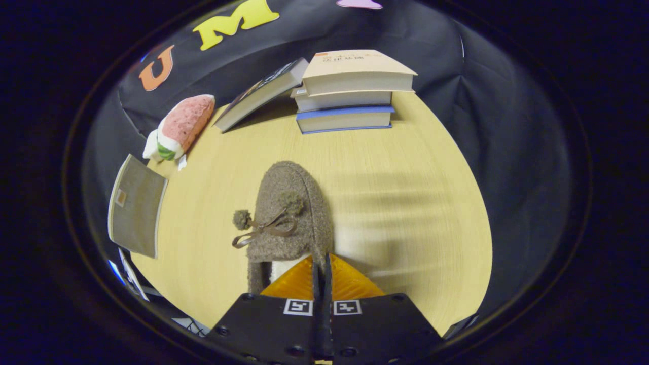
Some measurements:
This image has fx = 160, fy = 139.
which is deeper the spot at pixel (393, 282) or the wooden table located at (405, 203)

the wooden table located at (405, 203)

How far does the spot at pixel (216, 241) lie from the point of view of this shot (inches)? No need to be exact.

7 in

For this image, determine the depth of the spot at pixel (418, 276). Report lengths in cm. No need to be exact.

13 cm

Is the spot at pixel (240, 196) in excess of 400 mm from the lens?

nope

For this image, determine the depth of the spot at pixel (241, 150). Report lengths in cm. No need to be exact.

29 cm

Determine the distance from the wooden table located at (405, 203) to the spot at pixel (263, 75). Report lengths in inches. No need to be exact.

27 in

